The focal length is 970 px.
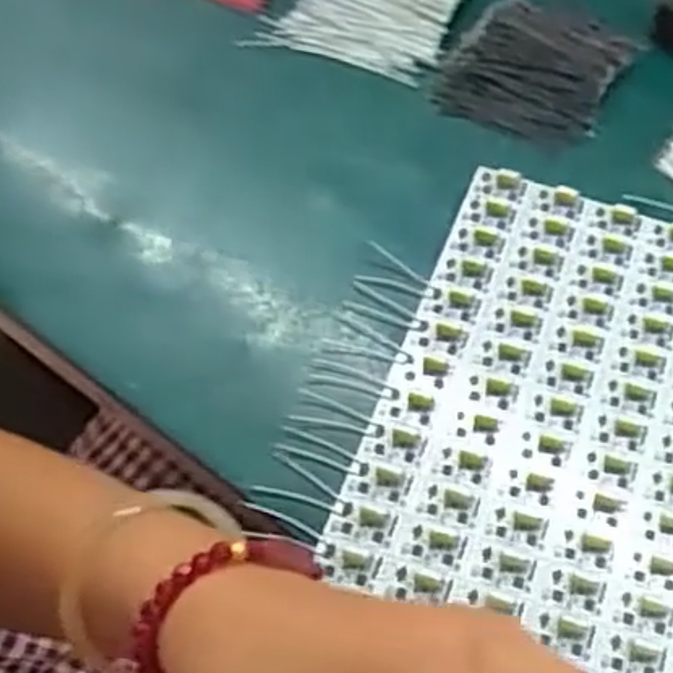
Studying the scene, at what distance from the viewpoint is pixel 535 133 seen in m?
0.598

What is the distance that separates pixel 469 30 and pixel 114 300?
27.4 centimetres

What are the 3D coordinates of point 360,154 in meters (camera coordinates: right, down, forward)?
(0.018, -0.104, 0.590)

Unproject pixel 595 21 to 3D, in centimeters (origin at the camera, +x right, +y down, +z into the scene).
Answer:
(17.0, -20.2, 63.5)

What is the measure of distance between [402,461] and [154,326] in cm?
14.8

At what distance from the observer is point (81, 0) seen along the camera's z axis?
67.4 centimetres

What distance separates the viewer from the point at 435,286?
0.533 m

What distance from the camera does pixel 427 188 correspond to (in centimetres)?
57.1

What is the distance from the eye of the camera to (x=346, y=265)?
0.547 m

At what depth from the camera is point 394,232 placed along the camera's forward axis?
55.2 centimetres

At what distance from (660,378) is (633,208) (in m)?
0.116

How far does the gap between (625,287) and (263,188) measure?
0.219m

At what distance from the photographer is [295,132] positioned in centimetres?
60.9

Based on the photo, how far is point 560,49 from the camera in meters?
0.611

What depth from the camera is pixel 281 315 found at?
53.2 cm

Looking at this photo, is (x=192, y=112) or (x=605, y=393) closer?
(x=605, y=393)

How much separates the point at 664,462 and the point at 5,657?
0.343m

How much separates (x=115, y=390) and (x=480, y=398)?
0.599 ft

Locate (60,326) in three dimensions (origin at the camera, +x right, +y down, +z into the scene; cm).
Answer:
(-13.4, -0.2, 52.6)

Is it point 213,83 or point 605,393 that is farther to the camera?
point 213,83
